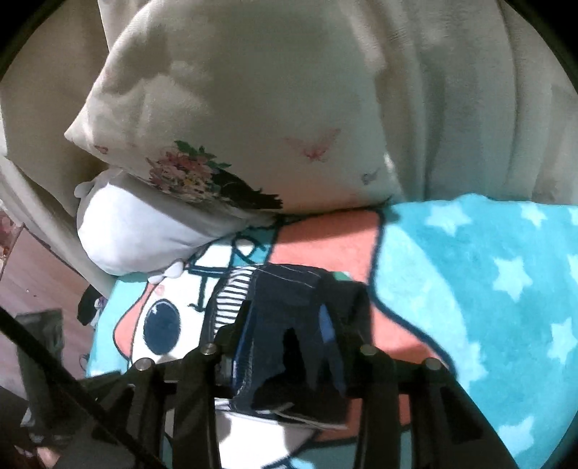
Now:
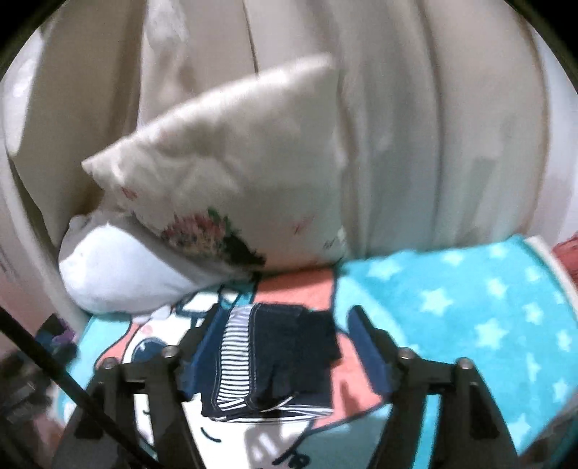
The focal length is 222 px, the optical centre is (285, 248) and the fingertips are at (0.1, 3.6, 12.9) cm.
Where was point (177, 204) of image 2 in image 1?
[143, 145]
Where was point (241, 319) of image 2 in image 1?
[239, 287]
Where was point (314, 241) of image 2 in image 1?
[345, 173]
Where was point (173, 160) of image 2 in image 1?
[125, 96]
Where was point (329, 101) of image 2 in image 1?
out of view
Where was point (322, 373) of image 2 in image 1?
[335, 368]
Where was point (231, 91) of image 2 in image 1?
out of view
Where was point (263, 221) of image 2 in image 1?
[256, 145]
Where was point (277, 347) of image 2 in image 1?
[278, 332]
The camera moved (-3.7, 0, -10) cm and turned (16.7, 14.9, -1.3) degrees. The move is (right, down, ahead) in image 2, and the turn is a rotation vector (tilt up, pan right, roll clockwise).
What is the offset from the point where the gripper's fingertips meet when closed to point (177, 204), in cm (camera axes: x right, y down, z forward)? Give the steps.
Same point in image 1: (143, 145)
Lens distortion: too large to triangulate
Estimated depth: about 23.9 cm
Right of the camera: about -12.9 cm
Down from the camera: about -5.3 cm
From the fingertips = (right, down, depth) - fingertips = (-12.9, -5.3, 23.9) - (0.1, 3.6, 12.9) = (-13.0, -8.9, 11.0) cm
Between the fingers? no
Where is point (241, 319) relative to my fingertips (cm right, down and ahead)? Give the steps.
Same point in image 1: (239, 287)
Lens distortion: small
With the camera's turn undone = (239, 287) rotated by (-16.7, -14.9, 1.3) degrees = (162, 366)
Disparity in x = 162 - 241 = -79 px
Pixels from centre = 162 - 285 = -123 px
Depth = (focal length * move right - pixels from centre * move ahead) / disparity = (222 * (-3.7) - (-123) * (-10)) / (-79) = (-821.4 - 1230) / (-79) = -2051.4 / (-79) = 26.0 cm
Right of the camera: about -5.4 cm
Down from the camera: about 8.7 cm
From the fingertips = (right, down, depth) - fingertips = (-5.4, 8.7, 26.0) - (0.1, 3.6, 12.9) = (-5.5, 5.1, 13.1) cm
Between the fingers? no
